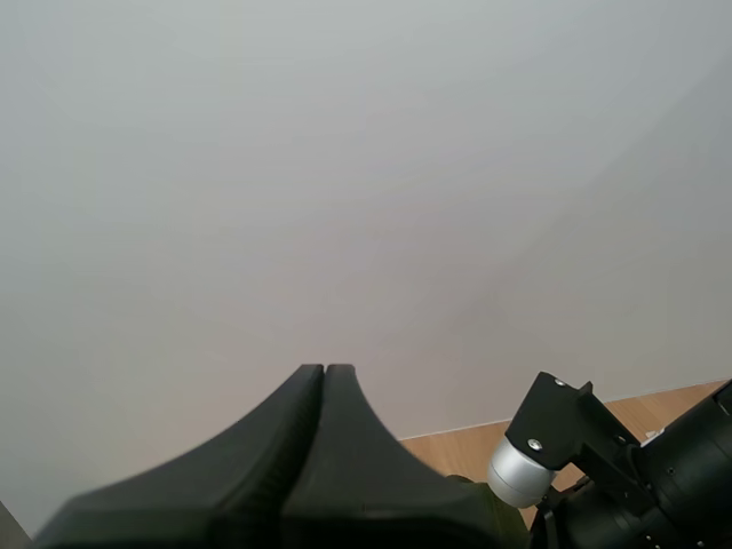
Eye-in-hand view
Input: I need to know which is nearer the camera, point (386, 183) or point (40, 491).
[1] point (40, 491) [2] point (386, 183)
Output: [2]
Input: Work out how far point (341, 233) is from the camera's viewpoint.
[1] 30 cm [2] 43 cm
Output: [2]
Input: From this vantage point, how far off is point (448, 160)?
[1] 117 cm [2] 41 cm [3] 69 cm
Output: [2]
